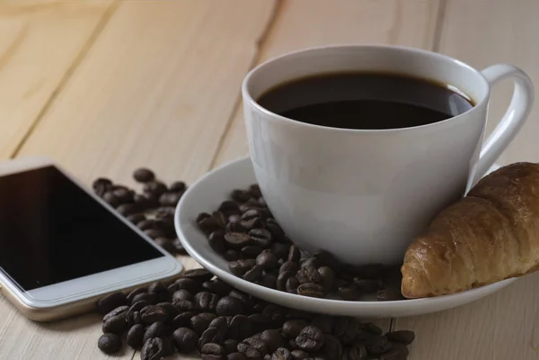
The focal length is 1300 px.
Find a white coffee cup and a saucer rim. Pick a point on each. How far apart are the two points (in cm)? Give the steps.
White coffee cup: at (374, 164), depth ≈ 48.6 cm
Saucer rim: at (296, 296), depth ≈ 47.8 cm
Offset across the image ≈ 5.7 cm
Depth offset = 48.6 - 47.8 = 0.8 cm
Straight-line distance = √(offset across the image² + depth offset²) = √(5.7² + 0.8²) = 5.8 cm
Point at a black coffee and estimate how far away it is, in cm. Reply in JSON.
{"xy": [366, 101], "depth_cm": 53.5}
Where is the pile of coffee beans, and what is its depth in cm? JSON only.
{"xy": [285, 258], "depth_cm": 52.6}
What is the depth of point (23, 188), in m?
0.587
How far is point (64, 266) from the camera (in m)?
0.524
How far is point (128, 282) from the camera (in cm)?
51.8
